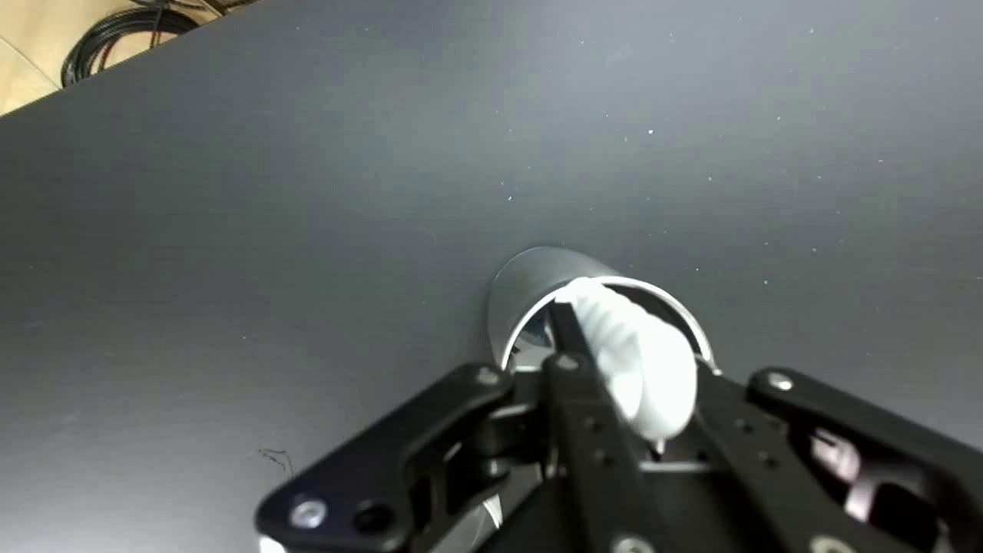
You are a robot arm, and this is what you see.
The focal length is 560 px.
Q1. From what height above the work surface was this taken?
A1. The camera is at 0.451 meters.

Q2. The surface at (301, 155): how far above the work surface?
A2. It's 0.000 meters up.

